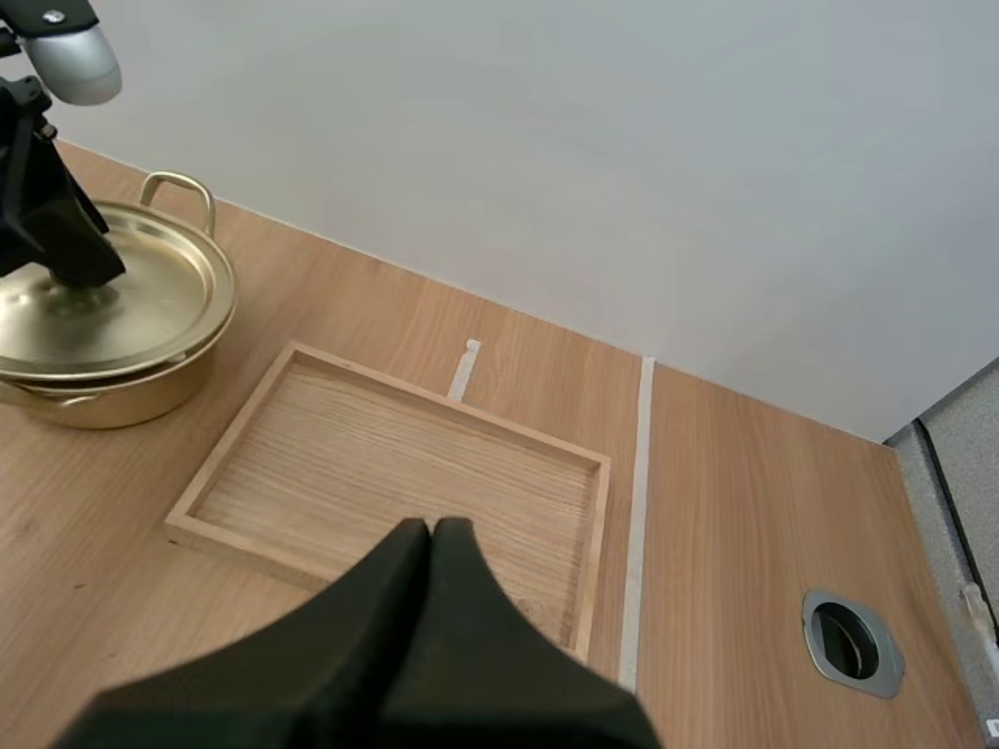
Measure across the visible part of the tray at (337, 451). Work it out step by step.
Actual span ≈ 26.1 cm
Edge pixels: (222, 437), (598, 570)
Span in pixels = sqrt((598 - 222)^2 + (570 - 437)^2) = 399 px
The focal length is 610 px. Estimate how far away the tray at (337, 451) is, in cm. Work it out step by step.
Distance = focal length * actual span / span in pixels = 610 * 26.1 / 399 = 39.9 cm
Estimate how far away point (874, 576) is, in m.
0.496
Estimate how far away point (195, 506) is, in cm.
36.3
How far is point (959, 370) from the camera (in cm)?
52.6
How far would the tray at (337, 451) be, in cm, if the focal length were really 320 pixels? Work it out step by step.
Distance = focal length * actual span / span in pixels = 320 * 26.1 / 399 = 20.9 cm
